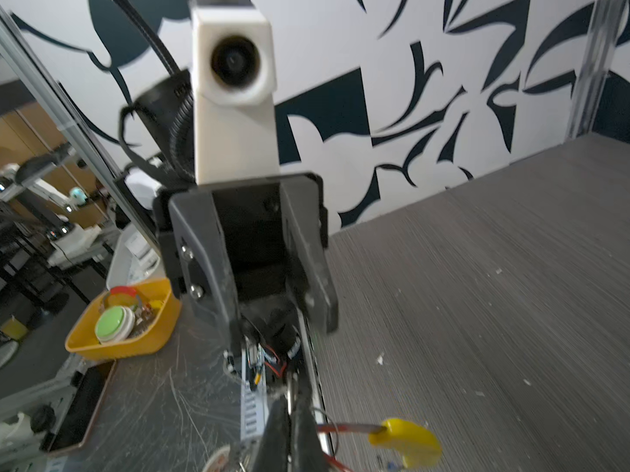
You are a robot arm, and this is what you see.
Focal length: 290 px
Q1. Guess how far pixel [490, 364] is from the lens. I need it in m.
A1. I'd estimate 0.412 m.

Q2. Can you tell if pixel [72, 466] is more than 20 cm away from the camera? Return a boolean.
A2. True

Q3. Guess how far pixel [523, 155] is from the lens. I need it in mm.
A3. The camera is 790 mm from pixel [523, 155].

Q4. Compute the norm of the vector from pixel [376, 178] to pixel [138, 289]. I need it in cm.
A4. About 63.0 cm, straight-line.

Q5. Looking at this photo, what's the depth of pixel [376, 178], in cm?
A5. 74.0 cm or so.

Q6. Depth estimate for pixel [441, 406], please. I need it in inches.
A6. Roughly 15.3 in.

